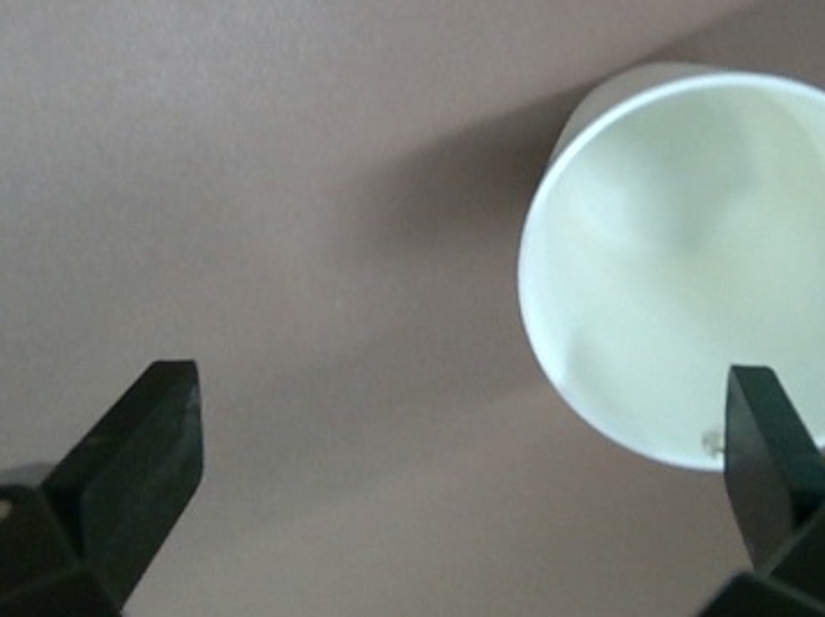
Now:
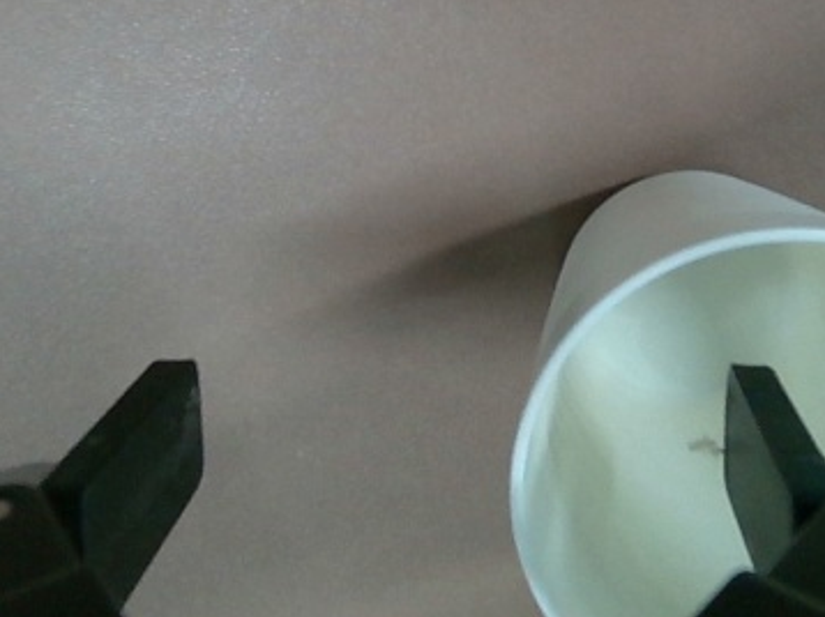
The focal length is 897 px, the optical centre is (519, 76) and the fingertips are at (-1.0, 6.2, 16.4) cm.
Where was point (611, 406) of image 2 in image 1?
[597, 255]
